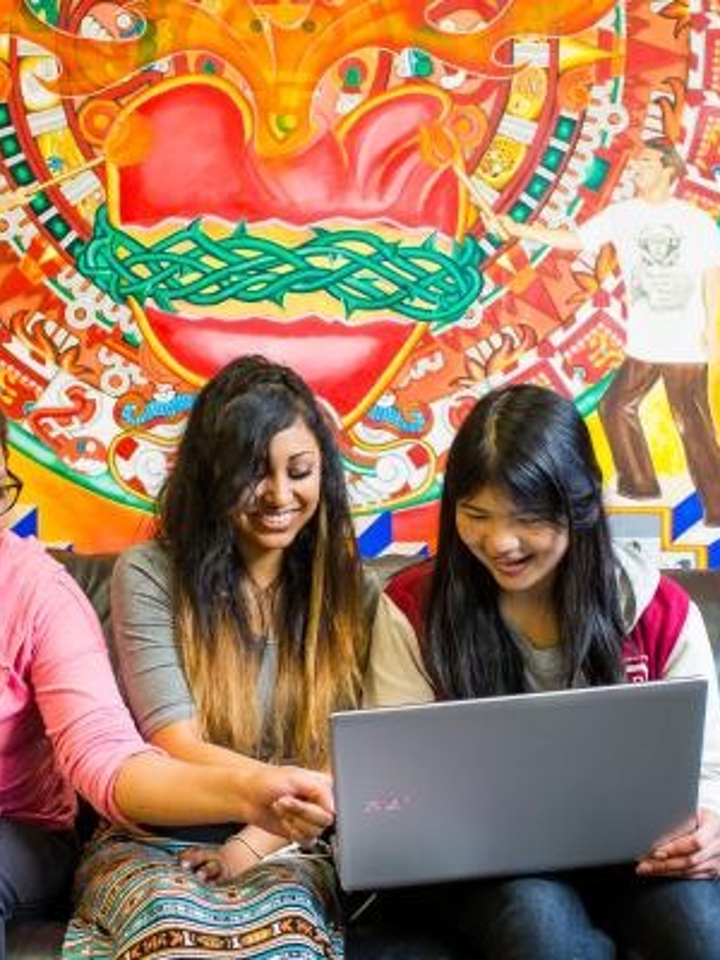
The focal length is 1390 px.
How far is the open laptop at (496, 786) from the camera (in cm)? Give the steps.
Edge pixels: (335, 804), (700, 767)
Real size: about 36.6 cm
Size in pixels = sqrt((700 - 335)^2 + (804 - 767)^2) = 367 px
Distance from the camera = focal length * real size / size in pixels = 1390 * 36.6 / 367 = 138.6 cm
